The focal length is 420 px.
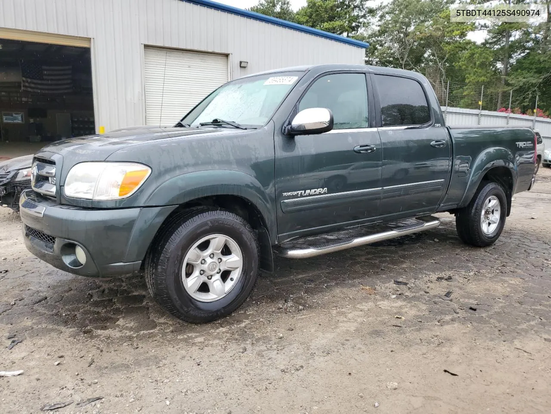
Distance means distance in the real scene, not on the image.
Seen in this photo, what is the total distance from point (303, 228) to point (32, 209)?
1.96m

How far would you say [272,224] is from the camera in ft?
10.5

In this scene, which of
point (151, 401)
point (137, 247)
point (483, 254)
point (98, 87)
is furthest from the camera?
point (98, 87)

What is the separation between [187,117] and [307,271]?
6.26 ft

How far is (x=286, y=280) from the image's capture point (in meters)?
3.90

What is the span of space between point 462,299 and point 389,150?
1.40 m

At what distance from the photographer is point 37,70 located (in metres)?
17.9

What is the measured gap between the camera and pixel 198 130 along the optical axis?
3.25 meters

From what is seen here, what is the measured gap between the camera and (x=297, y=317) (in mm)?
3141

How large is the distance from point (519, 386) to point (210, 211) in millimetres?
2103

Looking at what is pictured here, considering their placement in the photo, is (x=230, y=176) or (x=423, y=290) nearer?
(x=230, y=176)

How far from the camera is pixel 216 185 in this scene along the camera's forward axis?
285 cm

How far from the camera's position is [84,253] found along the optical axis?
2.58m

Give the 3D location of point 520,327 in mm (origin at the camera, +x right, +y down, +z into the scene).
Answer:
(1738, 856, 3008)

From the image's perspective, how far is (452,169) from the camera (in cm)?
439

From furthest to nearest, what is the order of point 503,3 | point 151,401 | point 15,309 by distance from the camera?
point 503,3
point 15,309
point 151,401

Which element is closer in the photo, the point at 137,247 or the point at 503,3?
the point at 137,247

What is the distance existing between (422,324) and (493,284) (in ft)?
4.03

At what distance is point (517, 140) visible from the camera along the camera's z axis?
5.02m

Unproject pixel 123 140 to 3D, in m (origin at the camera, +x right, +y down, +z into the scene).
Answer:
(-1.02, -0.45, 2.86)

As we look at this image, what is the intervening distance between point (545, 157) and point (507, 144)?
47.2 feet

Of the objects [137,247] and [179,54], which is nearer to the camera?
[137,247]

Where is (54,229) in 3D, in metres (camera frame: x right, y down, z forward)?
(-1.37, 0.14, 2.63)
